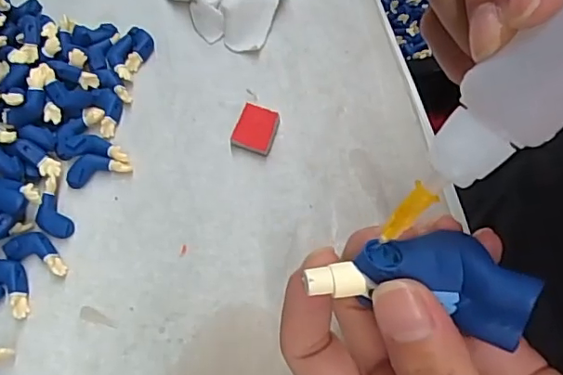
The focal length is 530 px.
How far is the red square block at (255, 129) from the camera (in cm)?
24.9
